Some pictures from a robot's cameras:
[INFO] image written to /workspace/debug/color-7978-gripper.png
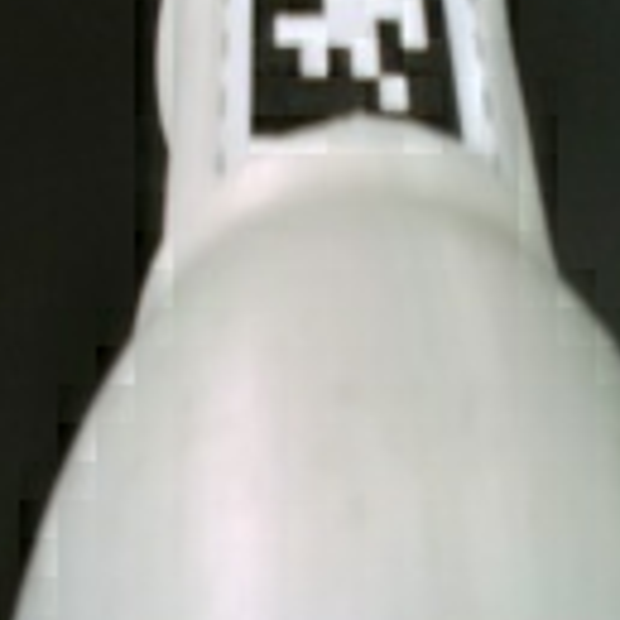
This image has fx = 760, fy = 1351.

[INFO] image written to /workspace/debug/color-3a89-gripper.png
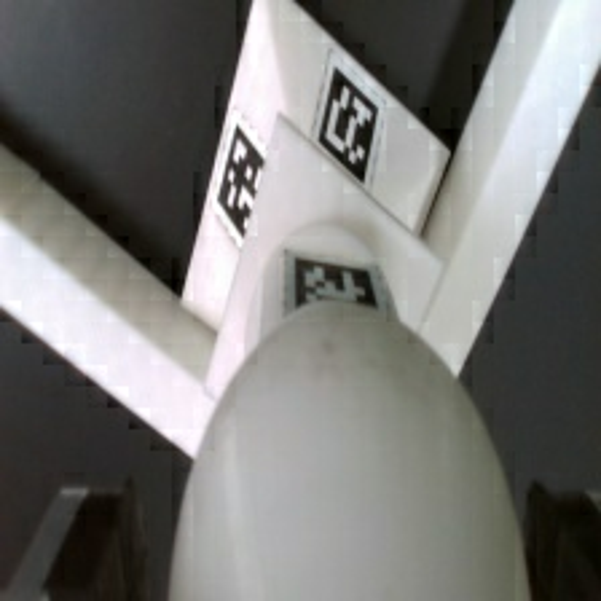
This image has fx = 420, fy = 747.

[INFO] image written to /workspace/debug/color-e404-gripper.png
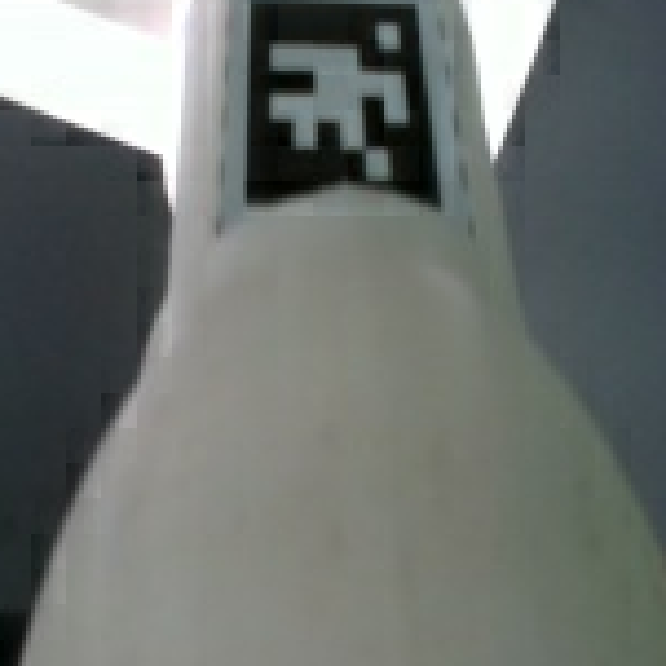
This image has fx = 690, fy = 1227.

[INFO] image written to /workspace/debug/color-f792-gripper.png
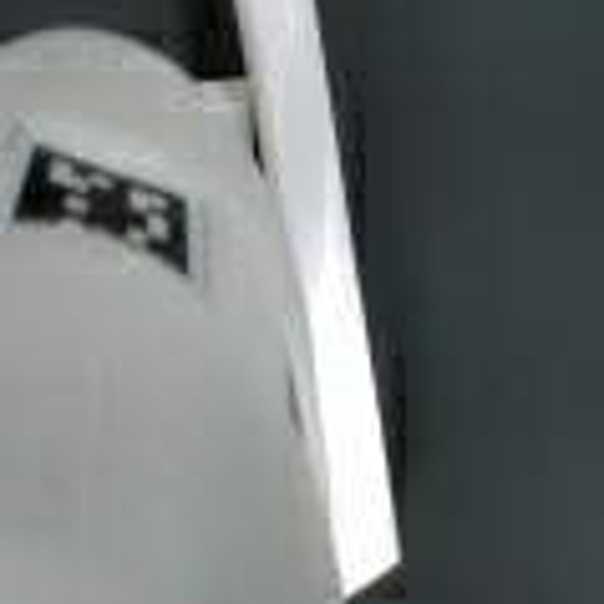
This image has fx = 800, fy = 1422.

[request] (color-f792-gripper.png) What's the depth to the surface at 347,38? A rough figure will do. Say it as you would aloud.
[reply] twenty-nine centimetres
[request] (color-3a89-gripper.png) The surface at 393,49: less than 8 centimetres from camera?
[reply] no
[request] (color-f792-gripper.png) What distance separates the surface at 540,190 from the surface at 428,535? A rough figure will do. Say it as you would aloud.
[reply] eight centimetres
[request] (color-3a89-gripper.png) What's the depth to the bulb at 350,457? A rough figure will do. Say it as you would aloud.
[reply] six centimetres
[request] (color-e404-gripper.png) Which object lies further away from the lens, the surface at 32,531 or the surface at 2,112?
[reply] the surface at 32,531
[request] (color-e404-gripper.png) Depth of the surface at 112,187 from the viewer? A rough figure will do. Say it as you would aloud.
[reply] twenty-two centimetres
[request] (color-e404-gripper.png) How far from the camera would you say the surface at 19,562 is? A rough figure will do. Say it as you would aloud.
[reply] thirty centimetres
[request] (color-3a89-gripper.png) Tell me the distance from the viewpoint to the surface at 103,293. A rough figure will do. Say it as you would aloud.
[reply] seventeen centimetres
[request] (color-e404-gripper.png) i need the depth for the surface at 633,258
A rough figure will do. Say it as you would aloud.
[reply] twenty-five centimetres
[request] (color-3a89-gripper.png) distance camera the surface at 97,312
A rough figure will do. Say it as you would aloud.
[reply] sixteen centimetres
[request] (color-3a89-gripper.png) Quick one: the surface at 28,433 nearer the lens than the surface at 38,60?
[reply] no
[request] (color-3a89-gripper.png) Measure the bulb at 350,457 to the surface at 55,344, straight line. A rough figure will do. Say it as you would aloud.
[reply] fifteen centimetres
